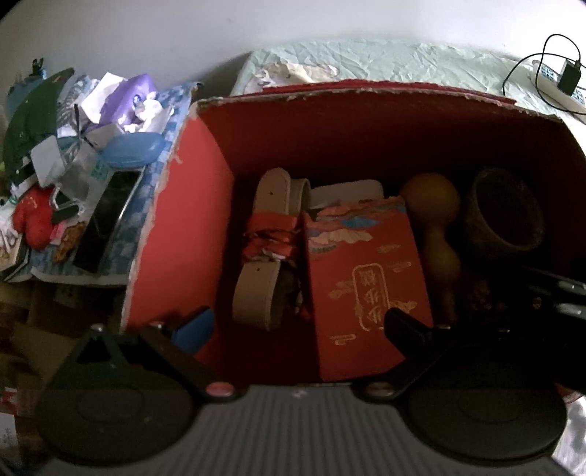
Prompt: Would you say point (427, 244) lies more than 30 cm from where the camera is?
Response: no

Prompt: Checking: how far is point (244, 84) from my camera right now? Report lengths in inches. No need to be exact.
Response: 16 in

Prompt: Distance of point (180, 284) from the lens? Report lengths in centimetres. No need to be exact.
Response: 16 cm

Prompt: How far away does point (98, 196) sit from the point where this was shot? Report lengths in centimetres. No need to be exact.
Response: 35 cm

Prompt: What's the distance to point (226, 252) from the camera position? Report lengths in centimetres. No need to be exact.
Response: 23 cm

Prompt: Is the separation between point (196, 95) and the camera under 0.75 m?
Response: yes

